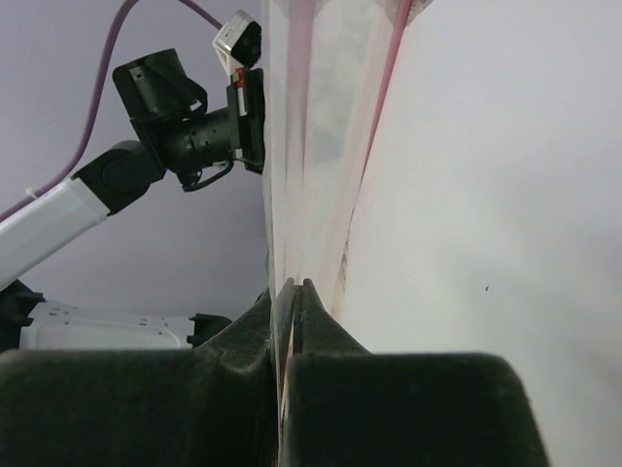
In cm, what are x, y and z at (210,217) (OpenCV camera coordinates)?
(-20.5, -3.7, 75.2)

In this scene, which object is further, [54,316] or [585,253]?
[54,316]

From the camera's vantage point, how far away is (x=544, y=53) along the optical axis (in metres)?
0.172

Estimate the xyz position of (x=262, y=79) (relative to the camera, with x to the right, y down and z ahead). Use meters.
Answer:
(-0.052, -0.160, 0.386)

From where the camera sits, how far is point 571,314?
15.0 centimetres

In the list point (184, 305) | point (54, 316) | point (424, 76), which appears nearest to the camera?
point (424, 76)

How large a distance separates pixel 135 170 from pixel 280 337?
0.371 metres

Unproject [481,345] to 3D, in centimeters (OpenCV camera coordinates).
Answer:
(8.7, 5.7, 19.6)

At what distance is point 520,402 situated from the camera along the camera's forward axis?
32mm

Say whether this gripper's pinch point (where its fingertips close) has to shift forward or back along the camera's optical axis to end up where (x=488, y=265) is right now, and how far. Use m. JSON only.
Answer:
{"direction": "forward", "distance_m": 0.047}

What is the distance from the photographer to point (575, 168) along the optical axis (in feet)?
0.501

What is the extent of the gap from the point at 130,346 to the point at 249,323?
467 mm

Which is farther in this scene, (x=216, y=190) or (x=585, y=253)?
(x=216, y=190)

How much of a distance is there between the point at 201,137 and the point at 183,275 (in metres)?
0.471

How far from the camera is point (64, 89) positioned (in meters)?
0.593

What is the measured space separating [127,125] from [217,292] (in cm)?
38.4

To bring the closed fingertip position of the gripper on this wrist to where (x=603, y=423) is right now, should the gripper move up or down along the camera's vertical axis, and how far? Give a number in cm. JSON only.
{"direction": "down", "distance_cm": 4.8}

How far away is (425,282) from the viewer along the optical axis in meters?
0.251

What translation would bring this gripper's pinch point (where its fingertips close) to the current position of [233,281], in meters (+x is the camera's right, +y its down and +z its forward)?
(-0.170, 0.080, 0.688)

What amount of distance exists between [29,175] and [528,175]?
748 mm

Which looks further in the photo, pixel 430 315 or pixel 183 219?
pixel 183 219

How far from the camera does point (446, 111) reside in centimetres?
24.1

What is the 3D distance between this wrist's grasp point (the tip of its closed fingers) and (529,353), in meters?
0.108

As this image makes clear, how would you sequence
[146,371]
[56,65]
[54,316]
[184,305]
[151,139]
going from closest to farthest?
[146,371] → [151,139] → [54,316] → [56,65] → [184,305]

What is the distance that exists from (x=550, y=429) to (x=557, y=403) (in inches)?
0.47

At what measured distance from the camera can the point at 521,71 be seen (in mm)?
184

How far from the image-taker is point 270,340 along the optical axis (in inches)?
3.39
